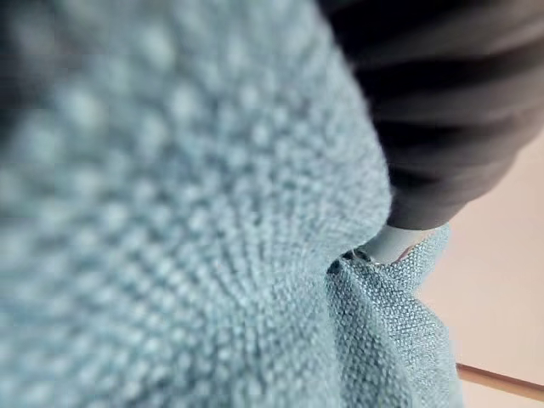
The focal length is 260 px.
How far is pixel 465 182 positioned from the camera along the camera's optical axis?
68mm

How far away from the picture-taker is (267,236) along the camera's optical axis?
0.047 meters

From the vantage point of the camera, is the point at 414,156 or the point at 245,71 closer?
the point at 245,71

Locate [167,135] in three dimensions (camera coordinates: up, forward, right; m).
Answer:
(0.010, 0.033, -0.014)

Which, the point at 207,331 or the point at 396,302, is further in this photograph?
the point at 396,302

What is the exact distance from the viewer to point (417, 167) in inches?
2.59

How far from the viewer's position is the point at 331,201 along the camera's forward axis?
5.3cm

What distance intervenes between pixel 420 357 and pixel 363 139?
80 mm

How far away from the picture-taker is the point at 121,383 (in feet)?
0.114

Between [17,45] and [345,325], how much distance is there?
84mm

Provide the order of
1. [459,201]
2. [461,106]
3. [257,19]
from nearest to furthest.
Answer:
[257,19] → [461,106] → [459,201]

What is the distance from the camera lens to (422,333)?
9.0cm

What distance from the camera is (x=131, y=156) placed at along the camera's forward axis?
0.032m

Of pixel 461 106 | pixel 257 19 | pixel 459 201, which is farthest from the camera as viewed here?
pixel 459 201

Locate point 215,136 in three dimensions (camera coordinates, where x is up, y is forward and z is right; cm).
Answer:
(1.0, 3.5, -0.9)

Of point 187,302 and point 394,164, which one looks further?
point 394,164

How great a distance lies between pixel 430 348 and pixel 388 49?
96 mm

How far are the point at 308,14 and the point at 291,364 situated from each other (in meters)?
0.060

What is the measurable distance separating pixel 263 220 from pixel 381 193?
3.5cm

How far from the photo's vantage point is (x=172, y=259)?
0.037 metres

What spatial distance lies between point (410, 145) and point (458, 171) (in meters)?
0.014

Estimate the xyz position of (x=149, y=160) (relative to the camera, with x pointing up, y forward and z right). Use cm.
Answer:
(0.7, 3.3, -1.7)

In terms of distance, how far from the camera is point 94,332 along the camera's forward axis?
3.3 cm
